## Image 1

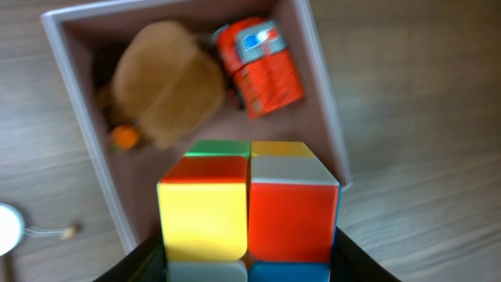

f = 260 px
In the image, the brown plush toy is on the left.
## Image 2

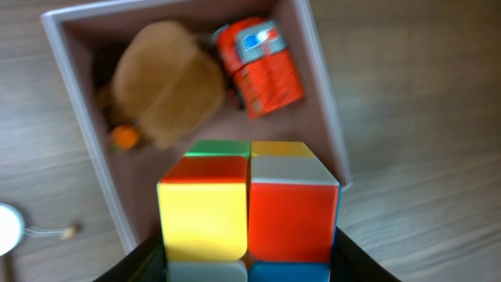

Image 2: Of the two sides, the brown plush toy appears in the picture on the left.
